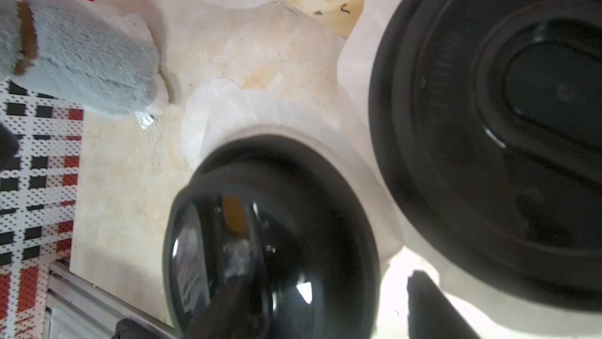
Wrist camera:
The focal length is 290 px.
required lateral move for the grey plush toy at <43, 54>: Left
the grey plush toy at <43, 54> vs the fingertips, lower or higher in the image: Higher
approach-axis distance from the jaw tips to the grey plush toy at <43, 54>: 249 mm
